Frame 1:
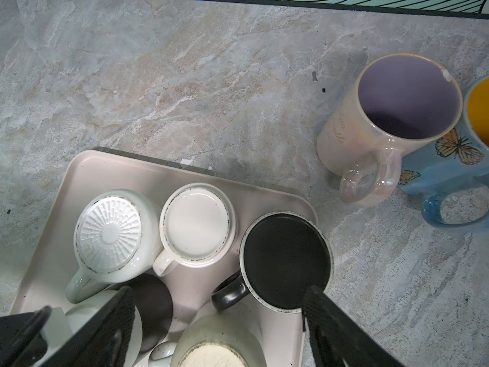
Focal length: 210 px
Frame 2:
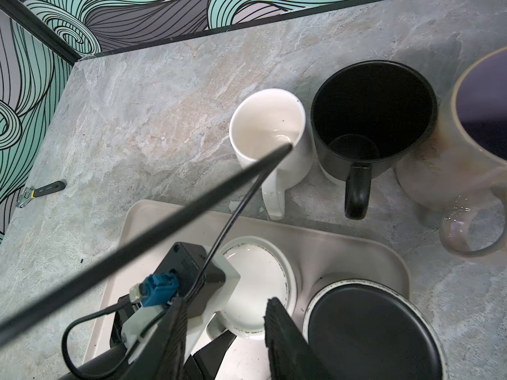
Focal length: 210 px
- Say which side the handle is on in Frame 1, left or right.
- right
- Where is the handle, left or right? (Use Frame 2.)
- right
